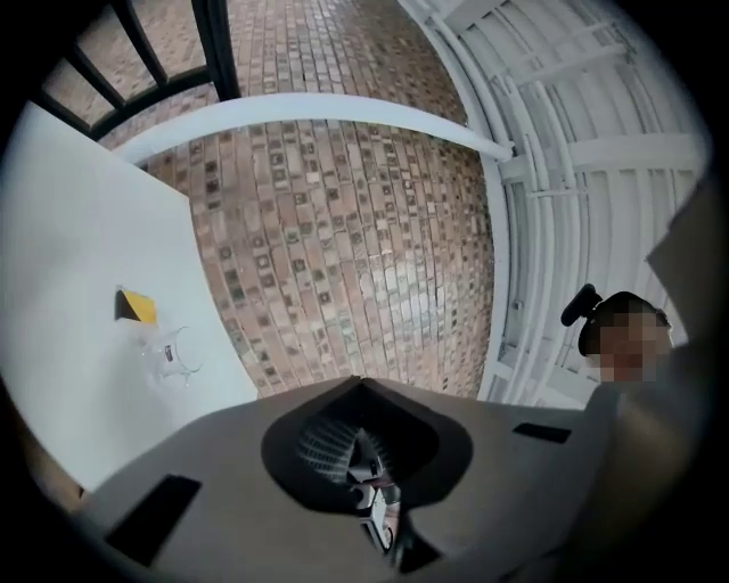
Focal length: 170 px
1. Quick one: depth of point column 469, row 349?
136.5 cm
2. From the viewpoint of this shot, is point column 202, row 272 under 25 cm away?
No
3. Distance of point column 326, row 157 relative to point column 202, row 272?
73.0 cm
